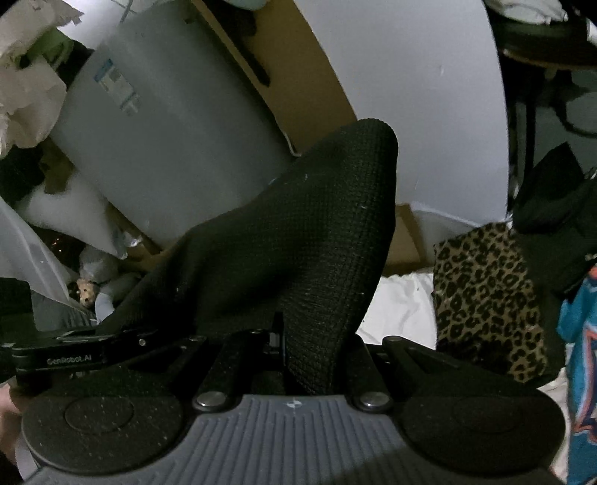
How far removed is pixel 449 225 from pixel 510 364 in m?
0.30

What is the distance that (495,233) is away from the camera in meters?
0.45

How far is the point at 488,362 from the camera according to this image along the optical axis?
0.35m

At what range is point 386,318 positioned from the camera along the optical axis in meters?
0.56

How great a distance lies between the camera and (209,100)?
0.58 m

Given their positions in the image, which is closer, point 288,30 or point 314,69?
point 288,30

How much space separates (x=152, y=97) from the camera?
48.4cm

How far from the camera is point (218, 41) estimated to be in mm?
597

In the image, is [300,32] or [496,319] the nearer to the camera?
[496,319]

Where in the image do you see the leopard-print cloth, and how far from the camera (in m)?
(485, 298), 0.407 m

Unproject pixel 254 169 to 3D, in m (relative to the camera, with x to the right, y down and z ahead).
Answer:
(-0.111, -0.222, 0.710)

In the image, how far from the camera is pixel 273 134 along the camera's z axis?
0.78m

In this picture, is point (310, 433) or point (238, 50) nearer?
point (310, 433)

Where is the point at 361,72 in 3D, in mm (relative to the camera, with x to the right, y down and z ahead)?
(89, -246, 314)

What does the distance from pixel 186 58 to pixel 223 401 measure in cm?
73.9

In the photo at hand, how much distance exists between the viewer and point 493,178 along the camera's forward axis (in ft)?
1.34

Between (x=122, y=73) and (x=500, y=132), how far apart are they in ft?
2.49

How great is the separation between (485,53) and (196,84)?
1.981ft
